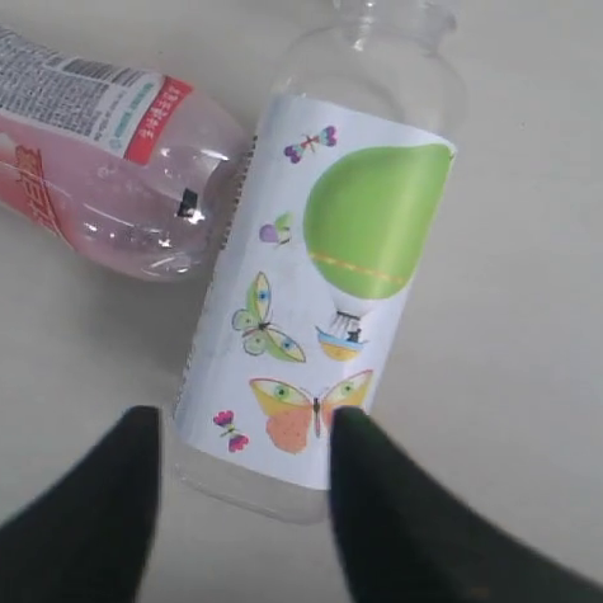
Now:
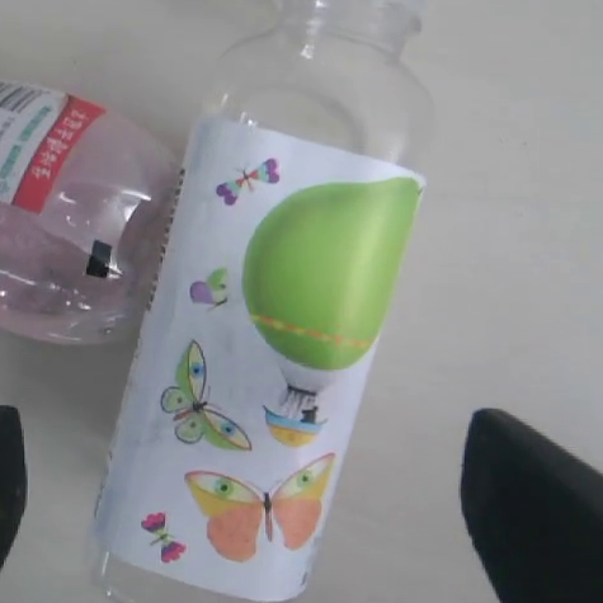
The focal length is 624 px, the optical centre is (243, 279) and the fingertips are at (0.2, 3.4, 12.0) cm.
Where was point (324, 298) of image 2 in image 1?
[370, 240]
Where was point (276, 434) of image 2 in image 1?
[326, 350]
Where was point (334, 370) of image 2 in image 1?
[376, 299]
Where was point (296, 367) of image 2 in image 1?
[344, 295]
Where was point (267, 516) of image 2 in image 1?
[316, 416]
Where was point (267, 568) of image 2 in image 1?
[315, 459]
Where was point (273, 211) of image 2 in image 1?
[330, 168]
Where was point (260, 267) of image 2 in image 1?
[318, 213]
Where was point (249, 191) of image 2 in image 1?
[311, 152]
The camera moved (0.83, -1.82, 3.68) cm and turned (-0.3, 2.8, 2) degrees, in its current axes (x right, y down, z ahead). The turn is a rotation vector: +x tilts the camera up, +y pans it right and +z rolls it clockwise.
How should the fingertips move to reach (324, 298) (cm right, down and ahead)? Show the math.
Same point in image 1: (370, 240)
Lens distortion: small
Without the rotation = (370, 240) rotated by (0.3, -2.8, -2) degrees = (337, 233)
Disparity in y = 233 - 298 = -65 px
Pixels from centre = 233 - 279 = -46 px
Depth = (focal length * move down - pixels from centre * move ahead) / disparity = (624 * (-1.82) - (-46) * 3.68) / (-65) = (-1135.68 - (-169.28)) / (-65) = -966.4 / (-65) = 14.9 cm
Right of the camera = (x - centre x) * depth / focal length = (324 - 243) * 14.9 / 624 = 1.9 cm
Down from the camera = (y - centre y) * depth / focal length = (298 - 279) * 14.9 / 624 = 0.5 cm
From the fingertips = (right, down, depth) - fingertips = (1.9, 0.5, 14.9) - (0.2, 3.4, 12.0) = (1.7, -2.9, 2.9) cm
Would closing now pinch that exact spot? no
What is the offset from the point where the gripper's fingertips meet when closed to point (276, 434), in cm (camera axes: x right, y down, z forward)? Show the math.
Same point in image 1: (326, 350)
Lens distortion: small
Without the rotation = (326, 350) rotated by (0.3, -2.8, -2) degrees = (297, 344)
Disparity in y = 344 - 434 = -90 px
Pixels from centre = 344 - 279 = 65 px
Depth = (focal length * move down - pixels from centre * move ahead) / disparity = (624 * (-1.82) - 65 * 3.68) / (-90) = (-1135.68 - 239.2) / (-90) = -1374.88 / (-90) = 15.3 cm
Right of the camera = (x - centre x) * depth / focal length = (276 - 243) * 15.3 / 624 = 0.8 cm
Down from the camera = (y - centre y) * depth / focal length = (434 - 279) * 15.3 / 624 = 3.8 cm
From the fingertips = (right, down, depth) - fingertips = (0.8, 3.8, 15.3) - (0.2, 3.4, 12.0) = (0.6, 0.4, 3.3) cm
Would closing now pinch that exact spot? no
